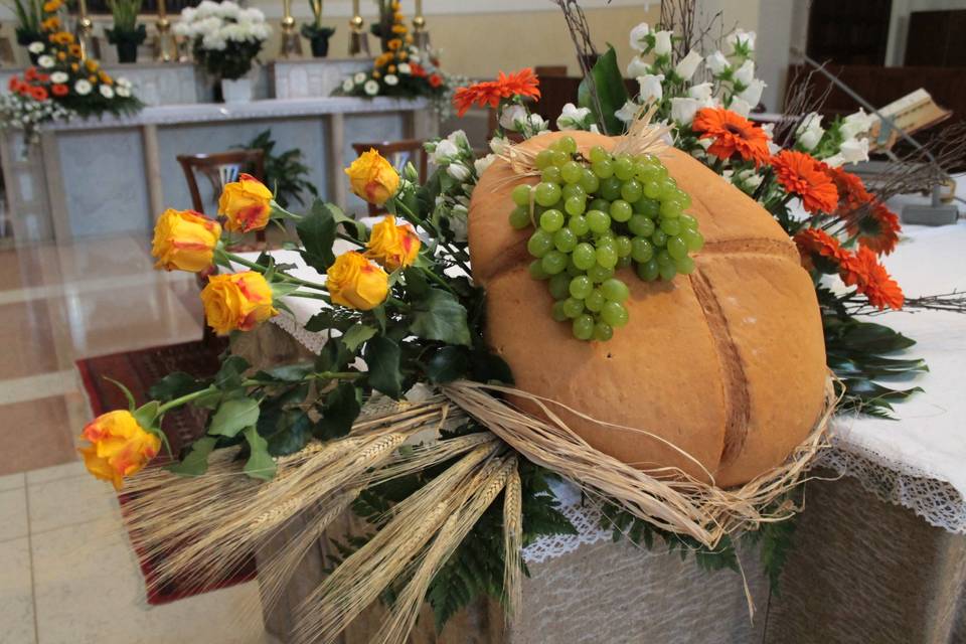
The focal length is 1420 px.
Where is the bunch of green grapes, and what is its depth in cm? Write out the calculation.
Pixel: (603, 230)
Edges: (597, 146), (607, 339)
Size in pixels = √((607 − 597)² + (339 − 146)²) = 193 px
Actual size ≈ 20.6 cm
Depth = focal length × actual size / size in pixels = 1420 × 20.6 / 193 = 151.6 cm
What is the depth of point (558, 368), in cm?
153.3
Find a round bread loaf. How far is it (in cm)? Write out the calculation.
Pixel: (677, 334)
Edges: (472, 247), (822, 404)
Size in pixels = √((822 − 472)² + (404 − 247)²) = 384 px
Actual size ≈ 42.1 cm
Depth = focal length × actual size / size in pixels = 1420 × 42.1 / 384 = 155.7 cm
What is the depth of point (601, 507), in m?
1.62
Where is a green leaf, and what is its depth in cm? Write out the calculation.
Pixel: (605, 93)
Edges: (606, 133), (608, 45)
Size in pixels = √((608 − 606)² + (133 − 45)²) = 88 px
Actual size ≈ 12.0 cm
Depth = focal length × actual size / size in pixels = 1420 × 12.0 / 88 = 193.6 cm
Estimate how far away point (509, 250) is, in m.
1.58
